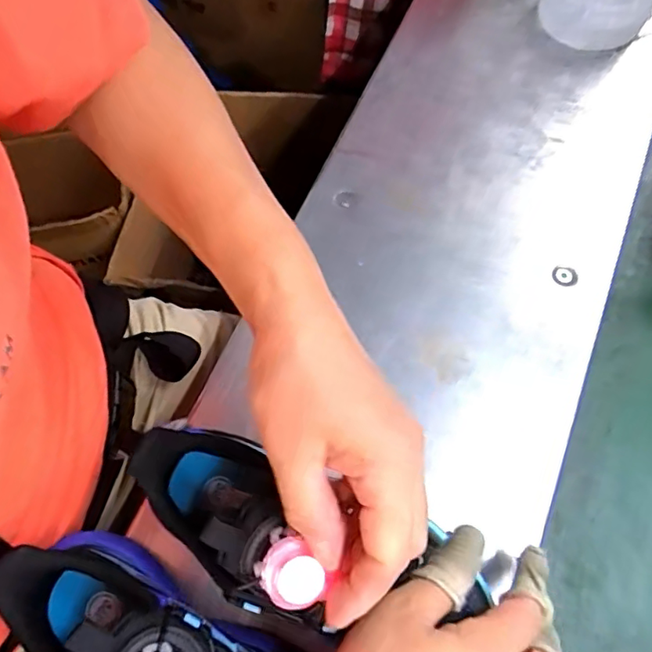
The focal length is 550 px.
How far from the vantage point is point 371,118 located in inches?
19.65

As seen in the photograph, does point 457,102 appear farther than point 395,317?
Yes

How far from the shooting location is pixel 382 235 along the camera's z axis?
17.62 inches

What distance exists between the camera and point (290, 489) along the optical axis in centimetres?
21.7

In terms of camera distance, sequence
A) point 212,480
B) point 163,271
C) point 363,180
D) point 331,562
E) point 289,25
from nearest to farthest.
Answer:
point 331,562
point 212,480
point 363,180
point 163,271
point 289,25

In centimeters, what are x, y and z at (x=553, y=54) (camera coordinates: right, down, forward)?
(20.7, -25.0, 53.3)

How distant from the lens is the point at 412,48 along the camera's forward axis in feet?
1.760

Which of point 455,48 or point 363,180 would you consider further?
point 455,48

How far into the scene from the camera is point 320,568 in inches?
9.23

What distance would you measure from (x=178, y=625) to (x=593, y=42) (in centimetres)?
57.2

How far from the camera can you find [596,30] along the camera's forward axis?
0.515 meters

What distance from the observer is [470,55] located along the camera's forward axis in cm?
53.4

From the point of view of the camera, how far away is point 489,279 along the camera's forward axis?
428 mm

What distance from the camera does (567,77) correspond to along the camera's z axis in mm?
520

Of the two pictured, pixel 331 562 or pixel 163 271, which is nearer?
pixel 331 562

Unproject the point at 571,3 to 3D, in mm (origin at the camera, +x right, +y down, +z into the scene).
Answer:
(210, -279, 503)

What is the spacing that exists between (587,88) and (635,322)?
0.722 feet

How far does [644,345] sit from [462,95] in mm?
259

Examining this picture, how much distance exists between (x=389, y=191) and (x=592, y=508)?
0.278 meters

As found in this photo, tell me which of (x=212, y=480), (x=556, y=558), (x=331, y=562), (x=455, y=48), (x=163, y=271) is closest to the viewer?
(x=331, y=562)

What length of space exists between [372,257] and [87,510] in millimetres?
278

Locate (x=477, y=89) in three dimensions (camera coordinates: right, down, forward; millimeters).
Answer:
(134, -212, 511)

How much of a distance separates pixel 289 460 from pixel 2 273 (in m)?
0.143
